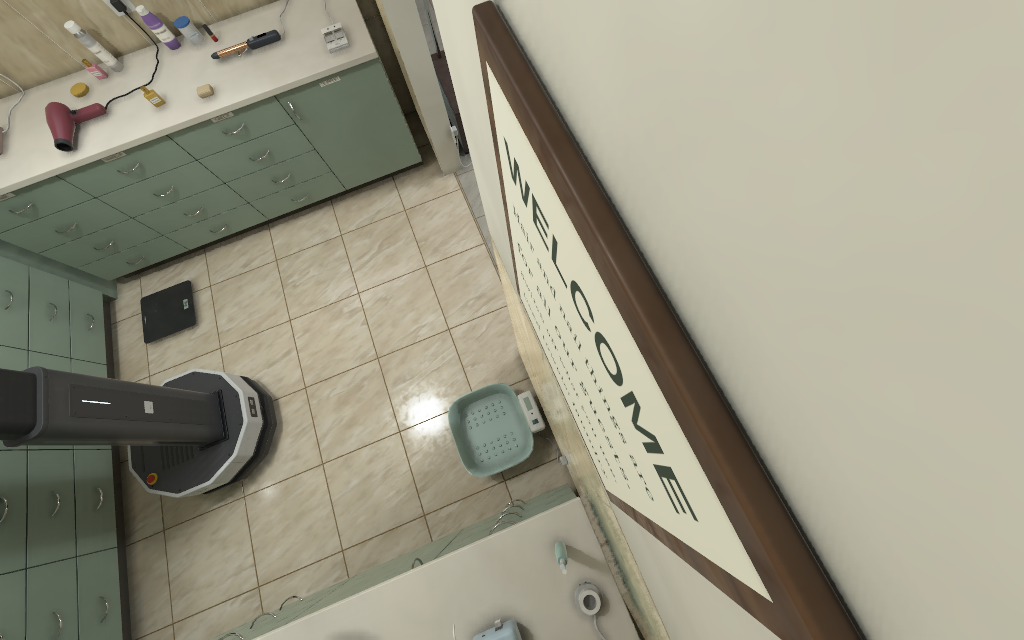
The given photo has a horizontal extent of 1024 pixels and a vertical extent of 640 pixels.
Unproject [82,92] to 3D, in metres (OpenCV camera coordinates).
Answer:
(-1.845, -0.977, 1.682)

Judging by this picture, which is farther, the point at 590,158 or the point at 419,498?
the point at 419,498

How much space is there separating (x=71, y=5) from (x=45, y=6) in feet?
0.269

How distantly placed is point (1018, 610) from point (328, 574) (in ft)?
7.305

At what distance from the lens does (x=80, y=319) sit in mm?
2023

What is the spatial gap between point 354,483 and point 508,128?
2.020m

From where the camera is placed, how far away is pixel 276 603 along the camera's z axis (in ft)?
5.758

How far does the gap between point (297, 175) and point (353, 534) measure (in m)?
1.823

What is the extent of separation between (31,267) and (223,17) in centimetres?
151.5

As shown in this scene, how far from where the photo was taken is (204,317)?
7.290 feet

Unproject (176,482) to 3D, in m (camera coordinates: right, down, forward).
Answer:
(-1.456, 0.705, 1.701)

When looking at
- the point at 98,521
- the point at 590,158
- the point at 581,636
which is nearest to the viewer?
the point at 590,158

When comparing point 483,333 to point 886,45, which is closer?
point 886,45

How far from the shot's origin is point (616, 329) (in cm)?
19.8

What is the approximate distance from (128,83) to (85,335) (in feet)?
4.156

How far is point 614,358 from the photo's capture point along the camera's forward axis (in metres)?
0.223

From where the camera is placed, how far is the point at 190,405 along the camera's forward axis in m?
1.621

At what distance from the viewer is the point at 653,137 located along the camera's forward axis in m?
0.129

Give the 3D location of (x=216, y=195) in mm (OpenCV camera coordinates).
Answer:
(-1505, -634, 1996)

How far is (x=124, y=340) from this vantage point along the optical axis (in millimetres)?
2215

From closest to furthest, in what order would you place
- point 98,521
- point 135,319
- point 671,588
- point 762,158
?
point 762,158 < point 671,588 < point 98,521 < point 135,319

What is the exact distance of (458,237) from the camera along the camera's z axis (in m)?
2.259

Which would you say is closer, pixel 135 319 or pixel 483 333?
pixel 483 333
